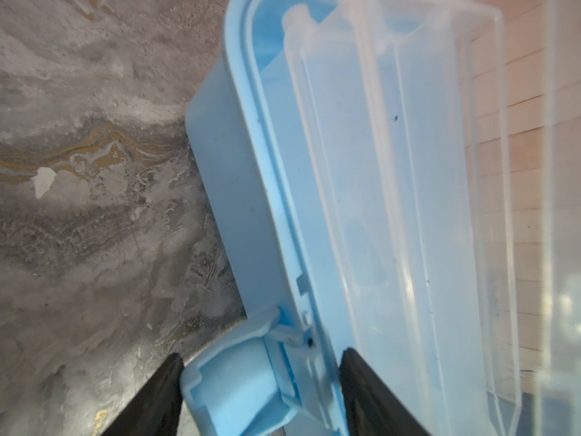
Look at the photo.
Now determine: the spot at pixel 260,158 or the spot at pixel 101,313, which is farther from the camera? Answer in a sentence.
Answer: Of the spot at pixel 260,158 and the spot at pixel 101,313, the one with the larger depth is the spot at pixel 101,313.
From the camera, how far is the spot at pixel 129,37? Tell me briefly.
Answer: The spot at pixel 129,37 sits 12.2 cm from the camera.
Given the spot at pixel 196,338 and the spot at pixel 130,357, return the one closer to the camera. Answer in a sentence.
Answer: Out of the spot at pixel 196,338 and the spot at pixel 130,357, closest to the camera is the spot at pixel 130,357.
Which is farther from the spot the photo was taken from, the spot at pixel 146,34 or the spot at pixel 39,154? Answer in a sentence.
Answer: Of the spot at pixel 146,34 and the spot at pixel 39,154, the more distant from the viewpoint is the spot at pixel 146,34.
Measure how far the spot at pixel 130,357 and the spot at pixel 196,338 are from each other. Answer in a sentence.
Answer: The direct distance between the spot at pixel 130,357 and the spot at pixel 196,338 works out to 3.4 cm.
